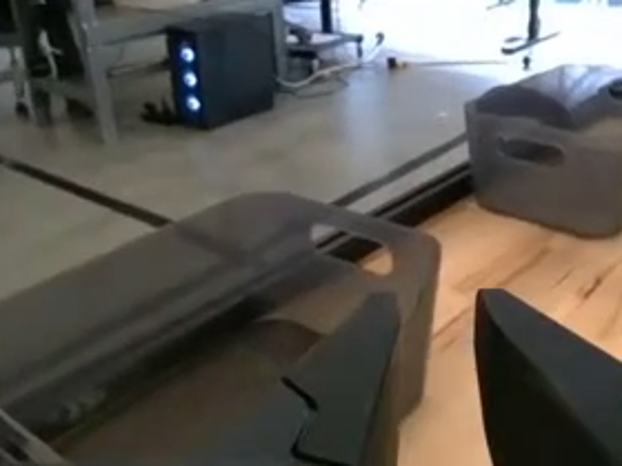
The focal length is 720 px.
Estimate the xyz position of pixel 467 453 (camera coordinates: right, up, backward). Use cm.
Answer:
(7.3, -10.2, -33.4)

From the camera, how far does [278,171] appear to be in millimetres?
2880

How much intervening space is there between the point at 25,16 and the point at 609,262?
347.6 cm

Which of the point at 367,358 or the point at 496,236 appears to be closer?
the point at 367,358

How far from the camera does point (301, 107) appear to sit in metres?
3.647

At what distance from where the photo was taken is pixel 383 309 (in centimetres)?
9.8

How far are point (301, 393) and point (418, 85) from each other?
3.942m

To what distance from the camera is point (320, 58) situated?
13.539 ft

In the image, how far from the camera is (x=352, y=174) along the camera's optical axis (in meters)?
2.826

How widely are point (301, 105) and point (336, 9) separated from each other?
1.127 metres

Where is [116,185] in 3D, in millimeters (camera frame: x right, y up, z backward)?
(-762, 193, -2918)

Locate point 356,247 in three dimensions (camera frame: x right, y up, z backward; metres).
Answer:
(0.027, -0.008, -0.415)

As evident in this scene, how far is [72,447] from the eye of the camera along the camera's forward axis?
0.361 metres

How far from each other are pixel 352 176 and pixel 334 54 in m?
1.600

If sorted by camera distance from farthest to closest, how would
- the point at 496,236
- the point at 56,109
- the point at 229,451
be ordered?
the point at 56,109 > the point at 496,236 > the point at 229,451

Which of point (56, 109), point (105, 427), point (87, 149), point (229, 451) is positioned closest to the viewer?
point (229, 451)

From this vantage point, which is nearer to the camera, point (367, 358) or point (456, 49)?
point (367, 358)

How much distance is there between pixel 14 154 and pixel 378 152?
166.8 centimetres

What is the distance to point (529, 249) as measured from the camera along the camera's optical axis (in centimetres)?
50.1

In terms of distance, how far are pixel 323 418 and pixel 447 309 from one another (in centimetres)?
38.6

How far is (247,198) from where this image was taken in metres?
0.411

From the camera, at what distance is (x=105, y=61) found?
3206 mm

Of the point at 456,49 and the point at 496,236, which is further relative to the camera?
the point at 456,49
